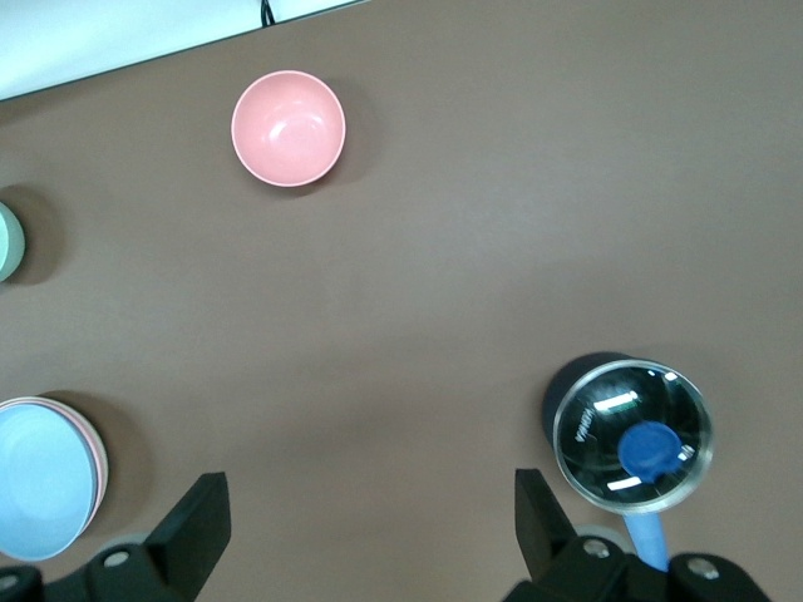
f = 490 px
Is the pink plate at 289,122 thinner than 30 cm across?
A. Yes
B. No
A
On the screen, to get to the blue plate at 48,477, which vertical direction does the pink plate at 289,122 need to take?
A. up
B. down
B
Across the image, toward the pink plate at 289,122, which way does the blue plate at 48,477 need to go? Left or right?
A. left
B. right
B
